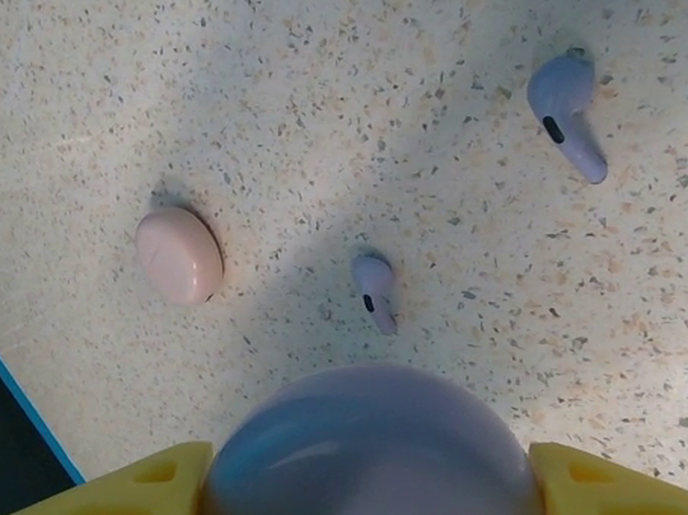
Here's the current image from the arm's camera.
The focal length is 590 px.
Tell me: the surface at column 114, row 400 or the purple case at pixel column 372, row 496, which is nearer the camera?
purple case at pixel column 372, row 496
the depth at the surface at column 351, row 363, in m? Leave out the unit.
0.253
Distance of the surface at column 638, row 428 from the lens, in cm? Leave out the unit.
17.7
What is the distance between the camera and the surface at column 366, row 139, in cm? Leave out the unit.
20.0
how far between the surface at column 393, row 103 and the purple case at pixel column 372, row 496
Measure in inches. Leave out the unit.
5.5
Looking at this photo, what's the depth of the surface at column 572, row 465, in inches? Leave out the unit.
3.1
